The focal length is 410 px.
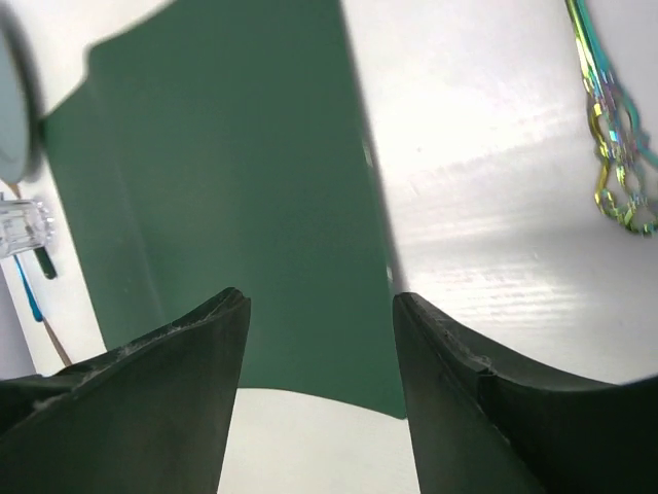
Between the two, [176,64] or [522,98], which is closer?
[522,98]

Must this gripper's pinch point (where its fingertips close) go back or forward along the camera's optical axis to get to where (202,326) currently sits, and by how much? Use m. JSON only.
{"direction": "back", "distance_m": 0.051}

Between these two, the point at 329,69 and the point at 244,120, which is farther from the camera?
the point at 244,120

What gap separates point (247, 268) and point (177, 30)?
180mm

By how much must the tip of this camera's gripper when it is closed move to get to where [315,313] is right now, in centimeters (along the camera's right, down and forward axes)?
(-0.9, 2.4, 12.5)

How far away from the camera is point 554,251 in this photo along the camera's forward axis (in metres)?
0.173

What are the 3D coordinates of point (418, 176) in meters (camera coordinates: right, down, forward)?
(0.044, -0.037, 0.202)

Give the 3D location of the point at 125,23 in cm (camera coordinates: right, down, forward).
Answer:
(-16.8, -18.5, 32.5)

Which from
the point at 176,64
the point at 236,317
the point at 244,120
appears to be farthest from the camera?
the point at 176,64

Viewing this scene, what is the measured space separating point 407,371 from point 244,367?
24.0 centimetres

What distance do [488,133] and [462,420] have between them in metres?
0.138

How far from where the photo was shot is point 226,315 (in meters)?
0.119

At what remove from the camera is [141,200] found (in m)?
0.367

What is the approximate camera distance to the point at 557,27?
0.154 metres

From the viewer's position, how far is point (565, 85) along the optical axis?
15.6cm

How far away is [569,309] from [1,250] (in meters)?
0.594

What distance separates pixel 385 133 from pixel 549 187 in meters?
0.082

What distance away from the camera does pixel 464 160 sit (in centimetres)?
18.6

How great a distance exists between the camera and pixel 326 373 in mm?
283

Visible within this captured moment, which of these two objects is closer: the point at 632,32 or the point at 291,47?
the point at 632,32

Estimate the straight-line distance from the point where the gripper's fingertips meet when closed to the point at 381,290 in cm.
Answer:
9.4

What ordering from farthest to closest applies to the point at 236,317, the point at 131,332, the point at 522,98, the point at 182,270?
the point at 131,332
the point at 182,270
the point at 522,98
the point at 236,317

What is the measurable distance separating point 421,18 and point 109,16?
0.292 m

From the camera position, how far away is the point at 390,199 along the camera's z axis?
21.6 cm

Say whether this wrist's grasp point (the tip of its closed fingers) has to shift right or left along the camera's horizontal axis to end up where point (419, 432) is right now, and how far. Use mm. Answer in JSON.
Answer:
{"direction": "right", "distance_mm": 26}

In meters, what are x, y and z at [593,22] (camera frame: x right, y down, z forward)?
(0.095, -0.083, 0.146)

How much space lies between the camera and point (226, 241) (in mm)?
308
